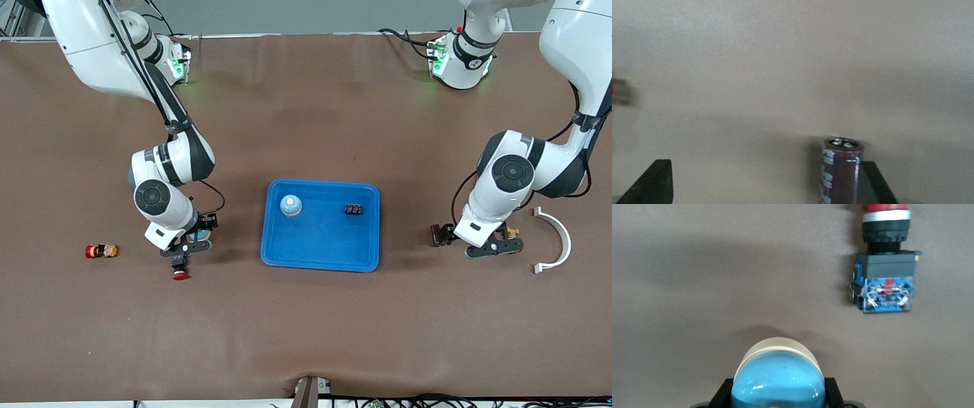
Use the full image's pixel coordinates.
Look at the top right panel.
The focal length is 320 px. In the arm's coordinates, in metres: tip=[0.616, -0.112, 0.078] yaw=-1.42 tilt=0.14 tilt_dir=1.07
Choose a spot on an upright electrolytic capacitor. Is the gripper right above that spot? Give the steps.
Upright electrolytic capacitor: at (839, 187)
Spot straight below the gripper: (784, 137)
Offset right in the picture ≈ 0.040 m
Offset up in the picture ≈ -0.026 m
Picture right, in the arm's axes = (cos(yaw), sin(yaw)) = (cos(-1.42), sin(-1.42)) = (0.150, -0.989)
Picture up, in the arm's axes = (-sin(yaw), cos(yaw)) = (0.989, 0.150)
Move = offset right × picture right + offset up × picture up = 0.040 × (0.150, -0.989) + (-0.026) × (0.989, 0.150) = (-0.020, -0.043) m
Goal = tip + move = (0.616, -0.112) + (-0.020, -0.043) = (0.596, -0.155) m
Length of the move = √((-0.020)² + (-0.043)²) = 0.047 m
Lined up (within 0.02 m)? 0.047 ≥ 0.02, so no
